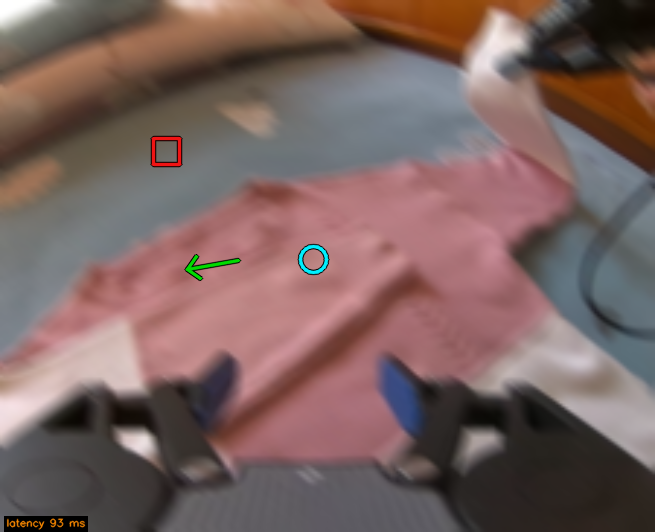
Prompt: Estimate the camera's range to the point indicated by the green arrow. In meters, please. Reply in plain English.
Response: It's about 0.298 meters away.

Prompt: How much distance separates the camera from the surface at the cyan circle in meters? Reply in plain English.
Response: It's 0.298 meters away.

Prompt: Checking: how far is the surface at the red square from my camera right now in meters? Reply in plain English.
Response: I'd say 0.454 meters.

